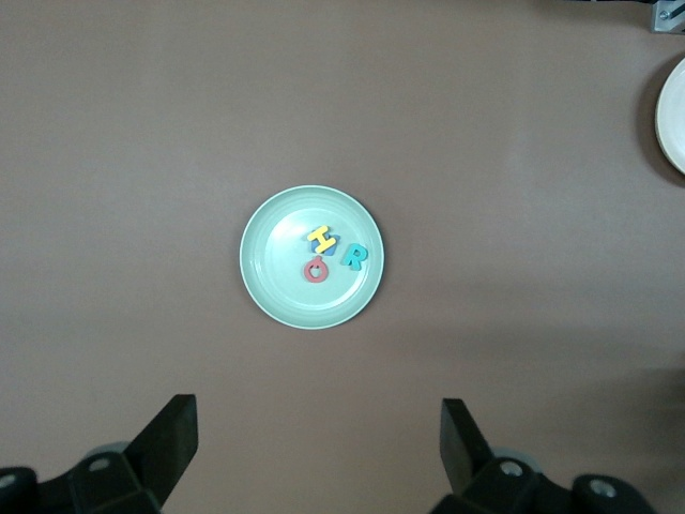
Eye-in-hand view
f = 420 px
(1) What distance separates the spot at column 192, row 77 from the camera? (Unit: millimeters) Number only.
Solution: 586
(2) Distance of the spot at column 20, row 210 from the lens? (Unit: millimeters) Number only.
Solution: 598
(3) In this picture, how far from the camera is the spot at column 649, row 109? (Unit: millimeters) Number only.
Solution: 584
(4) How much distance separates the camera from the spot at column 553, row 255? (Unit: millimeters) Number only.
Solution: 597
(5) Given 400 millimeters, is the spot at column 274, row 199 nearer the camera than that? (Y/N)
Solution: N
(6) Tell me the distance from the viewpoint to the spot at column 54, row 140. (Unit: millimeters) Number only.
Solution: 593
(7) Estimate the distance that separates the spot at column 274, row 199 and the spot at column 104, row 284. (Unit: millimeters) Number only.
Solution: 284
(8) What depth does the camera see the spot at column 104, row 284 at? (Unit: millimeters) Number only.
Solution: 604
